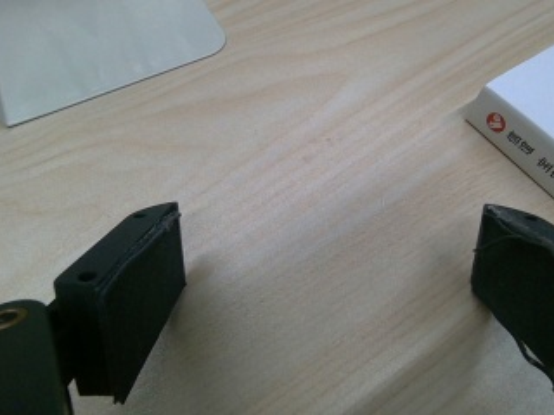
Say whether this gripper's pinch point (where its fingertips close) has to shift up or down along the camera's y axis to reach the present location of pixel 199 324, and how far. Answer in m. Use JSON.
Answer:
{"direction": "down", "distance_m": 0.022}

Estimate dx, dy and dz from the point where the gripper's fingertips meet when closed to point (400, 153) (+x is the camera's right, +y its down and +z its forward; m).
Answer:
(0.024, -0.025, 0.007)

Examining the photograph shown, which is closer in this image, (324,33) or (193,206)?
(193,206)

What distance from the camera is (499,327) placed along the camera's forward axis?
92 millimetres

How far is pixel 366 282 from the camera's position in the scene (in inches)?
3.93

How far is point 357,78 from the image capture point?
13.6 cm

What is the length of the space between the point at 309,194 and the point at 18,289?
3.31 inches

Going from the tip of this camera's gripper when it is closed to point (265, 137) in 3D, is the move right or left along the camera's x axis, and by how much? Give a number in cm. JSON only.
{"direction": "left", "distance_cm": 2.0}

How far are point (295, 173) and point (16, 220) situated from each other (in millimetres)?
84

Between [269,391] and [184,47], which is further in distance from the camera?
[184,47]

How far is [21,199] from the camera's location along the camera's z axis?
0.118 m

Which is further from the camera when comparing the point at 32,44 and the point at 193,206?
the point at 32,44

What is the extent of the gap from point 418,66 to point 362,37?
2.6 centimetres

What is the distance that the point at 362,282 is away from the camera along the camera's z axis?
10.0 centimetres

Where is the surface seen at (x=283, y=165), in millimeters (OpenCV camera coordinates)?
(2, -13, 119)

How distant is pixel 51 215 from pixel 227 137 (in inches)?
2.28

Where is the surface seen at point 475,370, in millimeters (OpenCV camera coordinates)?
(48, 40, 88)

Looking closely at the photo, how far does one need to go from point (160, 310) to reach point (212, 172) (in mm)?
52

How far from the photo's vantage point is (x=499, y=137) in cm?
11.6

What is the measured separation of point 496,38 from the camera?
0.144 meters

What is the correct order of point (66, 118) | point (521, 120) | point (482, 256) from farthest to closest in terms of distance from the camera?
point (66, 118)
point (521, 120)
point (482, 256)

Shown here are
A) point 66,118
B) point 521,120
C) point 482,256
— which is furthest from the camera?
point 66,118

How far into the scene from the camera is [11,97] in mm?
138

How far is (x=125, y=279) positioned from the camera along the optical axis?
64 millimetres

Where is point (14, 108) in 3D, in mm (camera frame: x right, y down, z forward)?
(-91, -35, 136)

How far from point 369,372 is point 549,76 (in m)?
0.104

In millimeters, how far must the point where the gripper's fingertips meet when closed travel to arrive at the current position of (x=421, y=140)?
44
